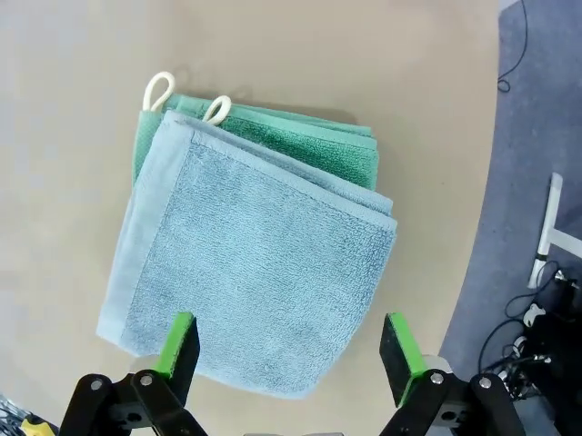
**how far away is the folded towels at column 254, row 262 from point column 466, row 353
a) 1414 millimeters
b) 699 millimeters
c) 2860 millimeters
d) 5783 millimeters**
a

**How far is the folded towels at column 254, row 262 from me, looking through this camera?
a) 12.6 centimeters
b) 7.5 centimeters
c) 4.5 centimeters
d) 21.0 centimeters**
d

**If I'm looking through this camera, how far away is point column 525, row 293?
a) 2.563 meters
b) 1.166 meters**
b

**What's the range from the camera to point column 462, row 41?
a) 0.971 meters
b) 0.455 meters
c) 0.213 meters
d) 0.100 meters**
c

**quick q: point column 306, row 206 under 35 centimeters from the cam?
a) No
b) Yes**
b

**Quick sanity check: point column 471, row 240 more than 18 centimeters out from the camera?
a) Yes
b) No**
a

